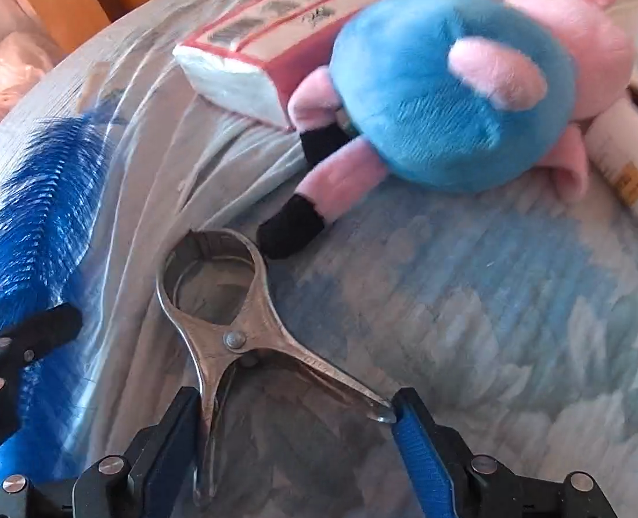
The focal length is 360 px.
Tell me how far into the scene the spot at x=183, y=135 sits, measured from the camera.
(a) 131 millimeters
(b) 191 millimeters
b

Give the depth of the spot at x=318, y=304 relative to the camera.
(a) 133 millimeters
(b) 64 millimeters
a

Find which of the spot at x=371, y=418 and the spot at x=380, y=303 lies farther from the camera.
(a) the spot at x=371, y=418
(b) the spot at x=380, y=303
b

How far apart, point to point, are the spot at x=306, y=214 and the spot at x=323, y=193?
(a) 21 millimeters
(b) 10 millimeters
b

